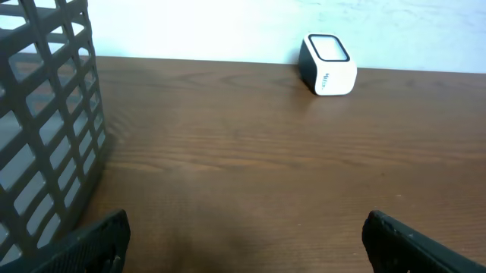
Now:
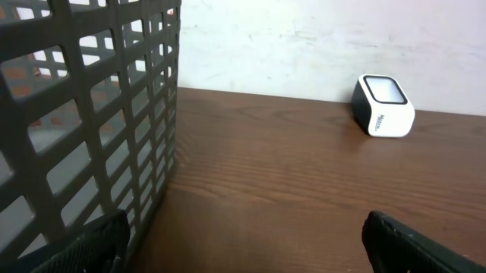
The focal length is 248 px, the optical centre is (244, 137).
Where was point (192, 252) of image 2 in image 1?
[137, 232]
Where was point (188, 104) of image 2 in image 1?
[125, 75]
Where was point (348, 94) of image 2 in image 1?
[294, 55]
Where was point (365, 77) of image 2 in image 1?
[310, 36]
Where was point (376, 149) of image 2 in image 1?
[323, 107]
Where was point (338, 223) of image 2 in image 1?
[288, 182]
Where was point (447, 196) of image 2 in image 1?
[385, 145]
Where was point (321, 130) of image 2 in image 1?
[270, 93]
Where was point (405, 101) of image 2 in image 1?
[347, 59]
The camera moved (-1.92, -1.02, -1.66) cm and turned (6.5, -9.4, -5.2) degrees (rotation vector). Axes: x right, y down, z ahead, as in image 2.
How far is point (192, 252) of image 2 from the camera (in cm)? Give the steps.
Match in image 1: (137, 232)
Lens distortion: small
Corrected for the turn = (137, 232) rotated by (-6.5, 9.4, 5.2) degrees = (169, 251)
Disparity in x = 169 - 192 = -23 px
Pixels from centre = 169 - 244 = -75 px
Depth = (focal length * move right - pixels from centre * move ahead) / disparity = (248 * (-1.92) - (-75) * (-1.66)) / (-23) = (-476.16 - 124.5) / (-23) = -600.66 / (-23) = 26.1 cm
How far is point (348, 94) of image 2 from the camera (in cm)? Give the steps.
Match in image 1: (294, 55)
Lens distortion: small
Corrected for the turn = (294, 55) rotated by (-6.5, 9.4, 5.2) degrees = (342, 89)
Disparity in x = 342 - 348 = -6 px, too small to triangulate
Depth by eye: about 59.8 cm
